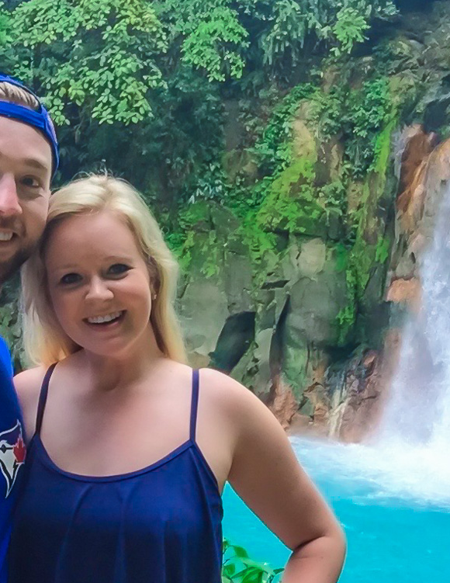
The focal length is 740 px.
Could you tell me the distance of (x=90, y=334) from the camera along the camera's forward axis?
1.19 metres

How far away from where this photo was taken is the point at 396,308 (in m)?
8.32

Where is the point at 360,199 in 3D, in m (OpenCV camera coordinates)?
(1.60, -1.09, 8.74)

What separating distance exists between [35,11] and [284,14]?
305 centimetres

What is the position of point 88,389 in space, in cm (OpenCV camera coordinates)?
(-23, 16, 125)

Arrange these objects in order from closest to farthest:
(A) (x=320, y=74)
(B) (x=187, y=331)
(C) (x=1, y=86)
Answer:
(C) (x=1, y=86) → (B) (x=187, y=331) → (A) (x=320, y=74)

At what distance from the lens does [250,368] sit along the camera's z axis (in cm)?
819

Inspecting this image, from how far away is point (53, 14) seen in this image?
843 centimetres

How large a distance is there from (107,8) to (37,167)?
25.4 feet

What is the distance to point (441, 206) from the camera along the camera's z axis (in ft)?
26.5

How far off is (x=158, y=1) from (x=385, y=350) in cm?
519

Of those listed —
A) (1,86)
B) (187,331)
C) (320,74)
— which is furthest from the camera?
(320,74)

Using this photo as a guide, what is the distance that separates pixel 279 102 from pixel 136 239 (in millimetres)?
8534

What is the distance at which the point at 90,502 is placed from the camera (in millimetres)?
1087

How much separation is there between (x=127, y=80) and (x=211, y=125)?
1.39 metres

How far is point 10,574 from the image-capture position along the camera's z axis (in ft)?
3.76

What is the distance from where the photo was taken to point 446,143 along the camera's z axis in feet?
27.2

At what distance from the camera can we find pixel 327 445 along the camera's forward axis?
797 centimetres

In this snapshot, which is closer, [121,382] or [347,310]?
[121,382]

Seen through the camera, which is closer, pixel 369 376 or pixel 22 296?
pixel 22 296

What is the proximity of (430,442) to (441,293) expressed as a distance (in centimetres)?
159

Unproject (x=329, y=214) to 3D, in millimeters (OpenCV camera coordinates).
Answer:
(1209, -892, 8561)

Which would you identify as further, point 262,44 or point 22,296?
point 262,44
